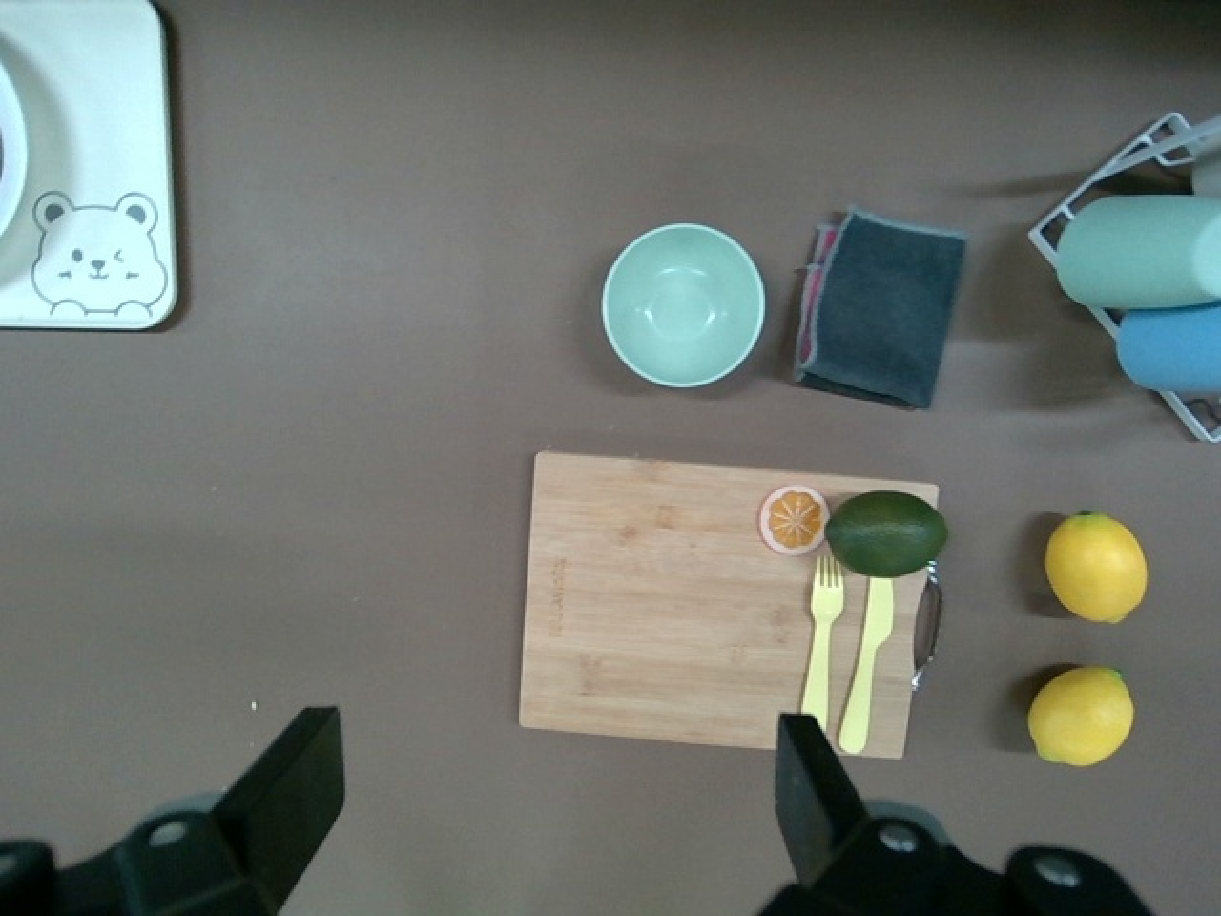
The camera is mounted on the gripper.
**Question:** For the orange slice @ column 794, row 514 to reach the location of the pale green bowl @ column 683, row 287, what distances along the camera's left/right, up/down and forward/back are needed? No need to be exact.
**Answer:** left 9 centimeters, up 18 centimeters and back 1 centimeter

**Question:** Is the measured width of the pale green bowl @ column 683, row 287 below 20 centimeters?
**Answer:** yes

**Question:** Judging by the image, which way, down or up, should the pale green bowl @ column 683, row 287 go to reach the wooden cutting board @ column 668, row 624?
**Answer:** down

